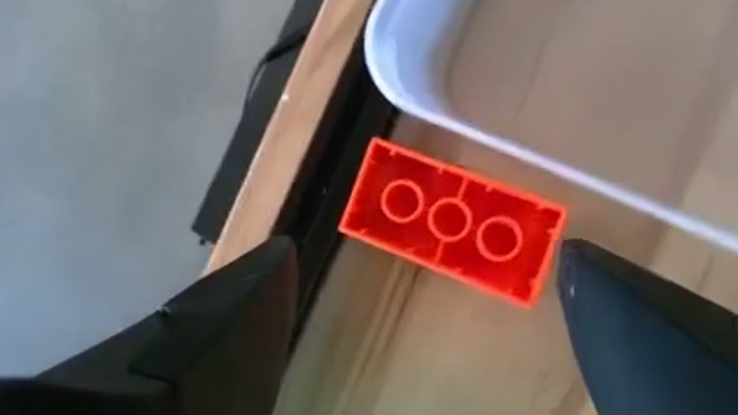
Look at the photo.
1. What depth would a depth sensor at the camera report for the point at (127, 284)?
36.1 in.
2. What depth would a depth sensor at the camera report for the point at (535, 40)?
7.3 in.
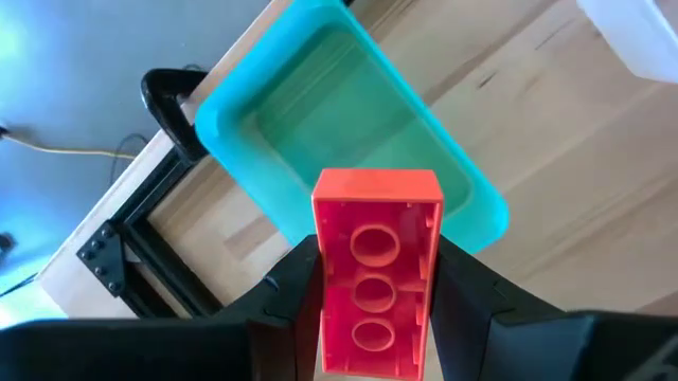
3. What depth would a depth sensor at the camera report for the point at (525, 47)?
9.2 in.
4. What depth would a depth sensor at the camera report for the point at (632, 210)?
9.6 in.
